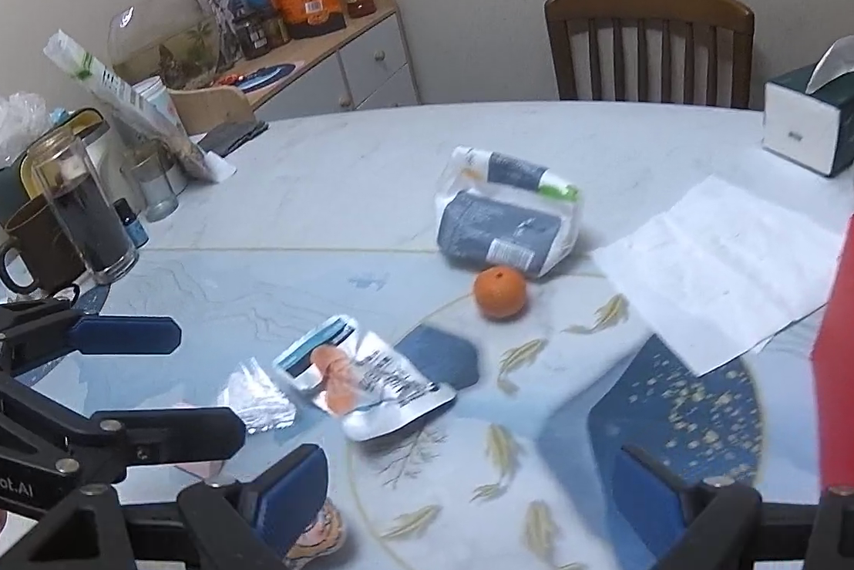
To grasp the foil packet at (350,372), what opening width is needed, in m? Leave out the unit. 0.061
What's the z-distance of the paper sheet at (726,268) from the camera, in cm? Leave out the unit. 39.1
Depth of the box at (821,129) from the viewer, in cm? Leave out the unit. 43.8
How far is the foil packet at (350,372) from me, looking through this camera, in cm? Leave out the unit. 36.1
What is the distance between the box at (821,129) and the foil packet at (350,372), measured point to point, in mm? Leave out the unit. 457
